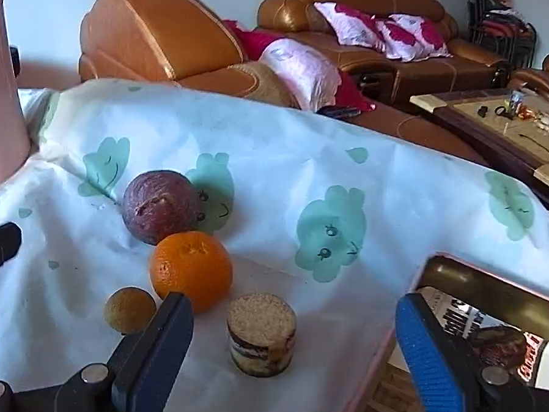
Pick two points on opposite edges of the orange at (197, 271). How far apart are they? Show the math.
True size: about 4.6 cm
Edges: (153, 253), (230, 285)
Size in the image = sqrt((230 - 153)^2 + (285 - 253)^2) = 83 px
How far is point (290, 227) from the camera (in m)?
0.245
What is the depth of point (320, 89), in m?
1.254
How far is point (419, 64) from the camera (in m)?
2.363
